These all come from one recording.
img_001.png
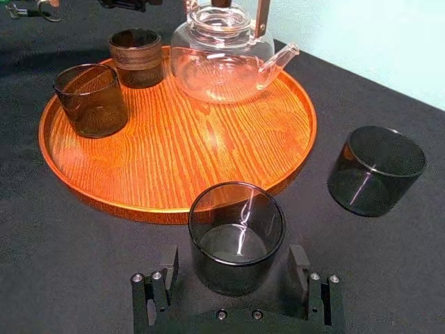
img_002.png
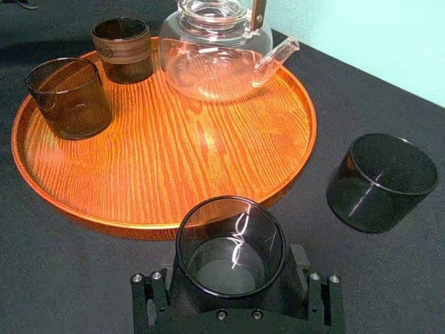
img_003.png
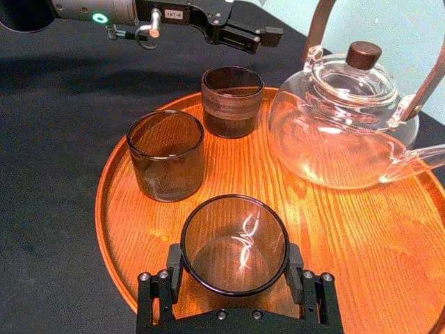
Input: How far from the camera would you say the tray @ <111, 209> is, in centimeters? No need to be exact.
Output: 25 centimetres.
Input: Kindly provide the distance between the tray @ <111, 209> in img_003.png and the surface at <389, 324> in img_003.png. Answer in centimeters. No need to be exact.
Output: 24 centimetres.
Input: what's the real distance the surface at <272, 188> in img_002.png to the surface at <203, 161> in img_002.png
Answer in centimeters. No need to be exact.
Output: 8 centimetres.
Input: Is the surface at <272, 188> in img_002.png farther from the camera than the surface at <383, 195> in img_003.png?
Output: No.
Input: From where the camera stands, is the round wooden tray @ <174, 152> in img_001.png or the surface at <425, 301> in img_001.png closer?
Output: The surface at <425, 301> in img_001.png.
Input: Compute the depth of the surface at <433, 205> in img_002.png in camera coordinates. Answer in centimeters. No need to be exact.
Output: 26 centimetres.
